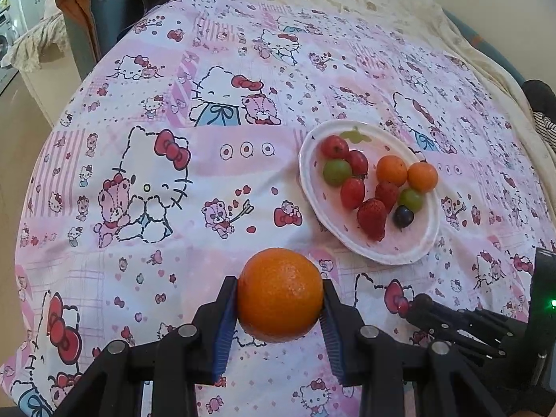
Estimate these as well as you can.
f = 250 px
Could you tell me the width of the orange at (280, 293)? 3.8 cm
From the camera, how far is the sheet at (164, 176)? 22.0 cm
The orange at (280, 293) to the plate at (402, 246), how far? 20.9 cm
